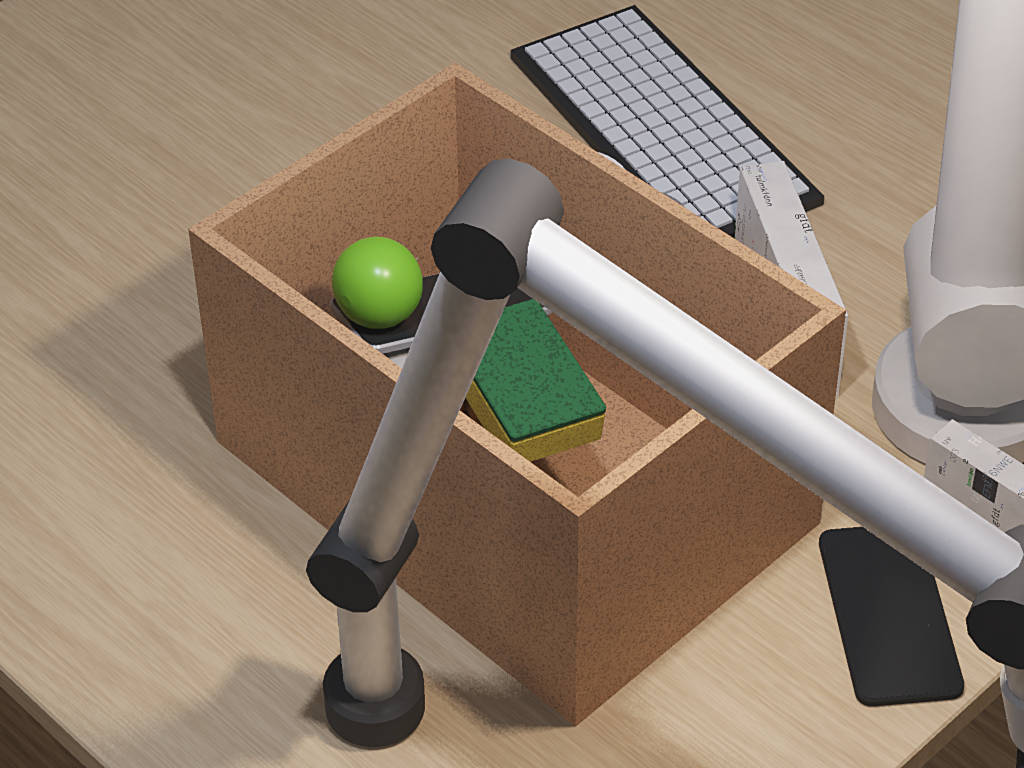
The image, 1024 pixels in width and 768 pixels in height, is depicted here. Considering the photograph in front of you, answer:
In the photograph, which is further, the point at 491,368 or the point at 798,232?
the point at 798,232

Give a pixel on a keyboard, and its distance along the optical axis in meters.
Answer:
(653, 112), 2.142 meters

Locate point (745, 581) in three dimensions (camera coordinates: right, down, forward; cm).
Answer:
(16.8, 14.2, 179.4)

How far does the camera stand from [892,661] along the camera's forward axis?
173.8 centimetres

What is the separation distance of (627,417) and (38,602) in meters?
0.47

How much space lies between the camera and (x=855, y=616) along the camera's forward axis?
176.6 cm

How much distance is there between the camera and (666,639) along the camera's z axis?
1.75m

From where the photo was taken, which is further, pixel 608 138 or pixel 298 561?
pixel 608 138

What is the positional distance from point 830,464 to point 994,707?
1507 mm

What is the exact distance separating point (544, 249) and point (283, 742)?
1.729 feet

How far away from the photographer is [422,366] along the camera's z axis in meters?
1.42

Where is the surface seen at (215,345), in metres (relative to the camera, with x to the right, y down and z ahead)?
(-0.216, -0.028, 1.812)

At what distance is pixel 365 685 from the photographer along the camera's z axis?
1.67m

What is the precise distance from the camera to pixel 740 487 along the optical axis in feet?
5.59

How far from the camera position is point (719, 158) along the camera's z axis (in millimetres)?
2099

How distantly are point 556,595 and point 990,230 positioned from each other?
403 millimetres

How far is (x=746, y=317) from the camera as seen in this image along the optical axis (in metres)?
1.75
